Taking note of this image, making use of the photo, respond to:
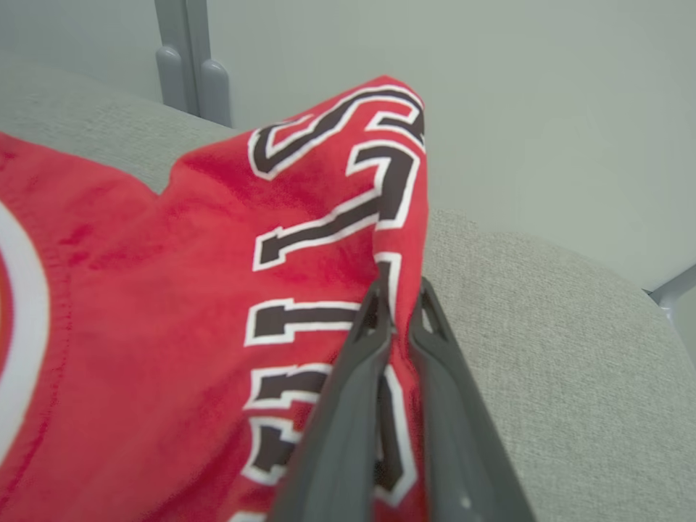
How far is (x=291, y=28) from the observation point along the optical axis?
19.08 inches

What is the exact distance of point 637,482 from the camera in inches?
6.82

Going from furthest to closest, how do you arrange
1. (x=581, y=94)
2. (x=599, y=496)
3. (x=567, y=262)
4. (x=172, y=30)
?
(x=172, y=30) → (x=581, y=94) → (x=567, y=262) → (x=599, y=496)

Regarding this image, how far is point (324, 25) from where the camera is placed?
47.0cm

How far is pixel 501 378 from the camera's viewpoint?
190 millimetres

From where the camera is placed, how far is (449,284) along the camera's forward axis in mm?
224

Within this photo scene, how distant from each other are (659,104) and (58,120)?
649 millimetres

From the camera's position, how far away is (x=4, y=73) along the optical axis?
25.5 cm

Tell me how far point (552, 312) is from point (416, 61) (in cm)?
39.2

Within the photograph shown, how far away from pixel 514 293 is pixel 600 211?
0.494m

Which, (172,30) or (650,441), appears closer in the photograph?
(650,441)

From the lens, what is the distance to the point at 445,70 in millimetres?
473

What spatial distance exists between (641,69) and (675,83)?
5.2 centimetres

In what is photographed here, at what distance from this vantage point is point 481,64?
45.6 centimetres

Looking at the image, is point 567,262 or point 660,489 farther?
point 567,262

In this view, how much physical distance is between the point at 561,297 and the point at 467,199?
411mm

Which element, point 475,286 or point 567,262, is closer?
point 475,286

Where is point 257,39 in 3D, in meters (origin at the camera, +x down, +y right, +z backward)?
(-0.311, -0.127, -0.508)

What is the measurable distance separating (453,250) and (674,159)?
506 mm

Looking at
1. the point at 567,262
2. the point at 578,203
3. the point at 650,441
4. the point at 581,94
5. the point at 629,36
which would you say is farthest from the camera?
the point at 578,203

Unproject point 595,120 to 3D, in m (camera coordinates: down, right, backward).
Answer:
(-0.202, 0.355, -0.472)

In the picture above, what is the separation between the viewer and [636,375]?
0.720 feet

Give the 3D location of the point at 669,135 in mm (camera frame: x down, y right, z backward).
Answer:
(-183, 466, -461)
